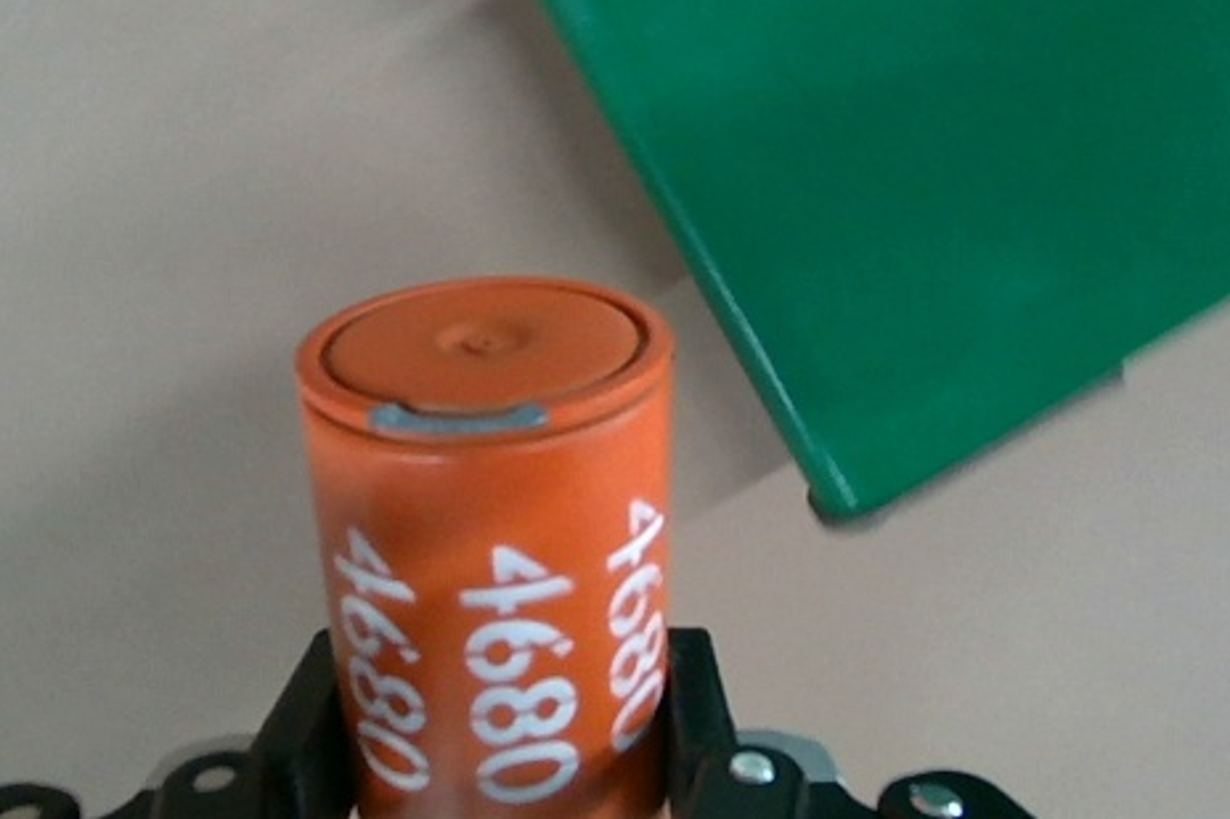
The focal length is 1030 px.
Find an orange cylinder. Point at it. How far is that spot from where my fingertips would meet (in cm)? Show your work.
Where the fingertips would meet: pixel (513, 683), depth ≈ 16.4 cm
Orange cylinder: pixel (483, 414), depth ≈ 11.1 cm
Forward = object depth − fingertip depth = 11.1 − 16.4 = -5.3 cm
Right of the fingertips ≈ 0.0 cm
Down from the fingertips ≈ -4.9 cm
Total distance = √(forward² + right² + down²) = √((-5.3)² + 0.0² + (-4.9)²) = 7.2 cm
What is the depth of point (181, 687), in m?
0.31
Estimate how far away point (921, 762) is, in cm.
37.4
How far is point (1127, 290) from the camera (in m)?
0.24
